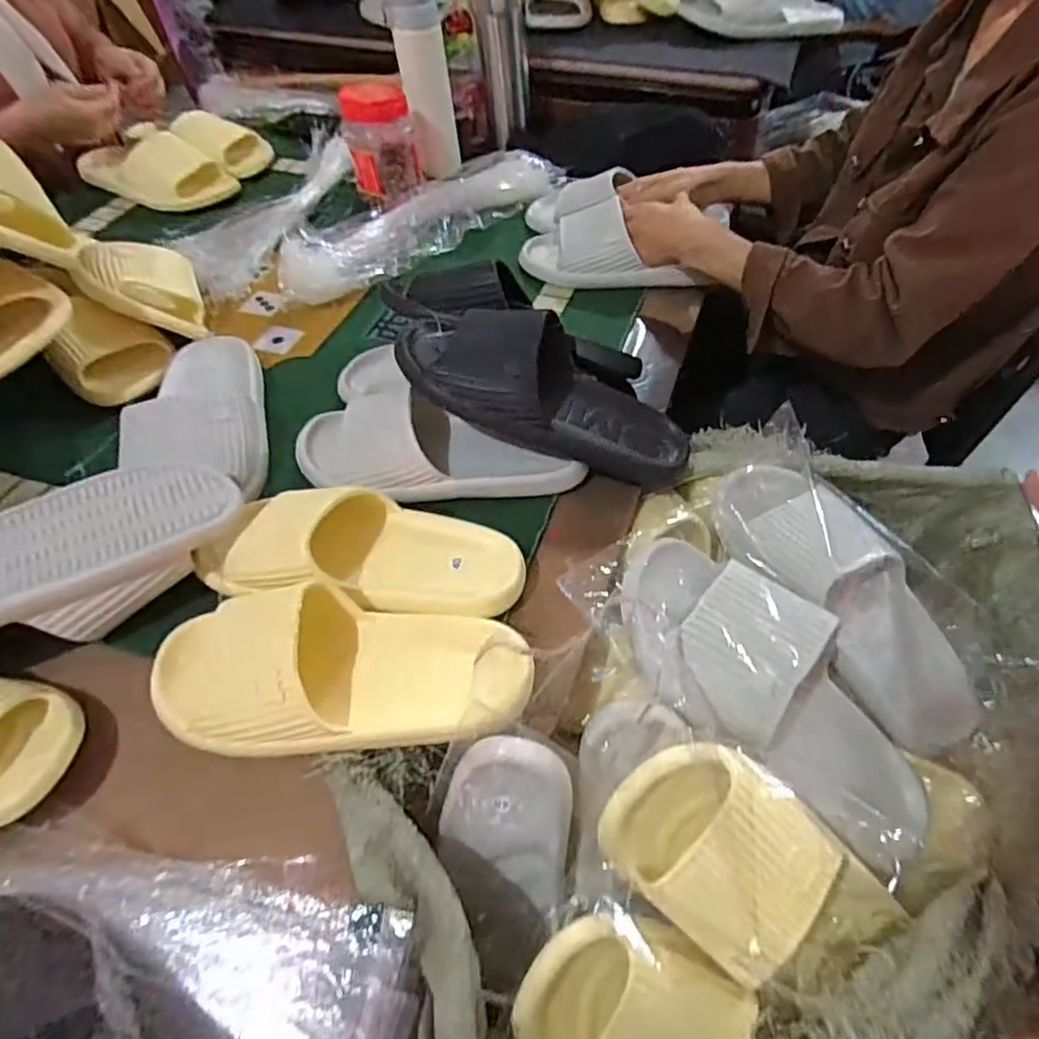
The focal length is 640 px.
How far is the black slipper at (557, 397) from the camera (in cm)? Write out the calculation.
Edge pixels: (393, 347), (690, 447)
True size across the view ≈ 28.1 cm
Size in pixels = √((690 − 393)² + (447 − 347)²) = 313 px
Distance from the camera = focal length × true size ÷ size in pixels = 640 × 28.1 ÷ 313 = 57.5 cm
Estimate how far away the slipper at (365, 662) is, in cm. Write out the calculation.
Edge pixels: (150, 681), (531, 649)
True size across the view ≈ 26.1 cm
Size in pixels = √((531 − 150)² + (681 − 649)²) = 382 px
Distance from the camera = focal length × true size ÷ size in pixels = 640 × 26.1 ÷ 382 = 43.7 cm
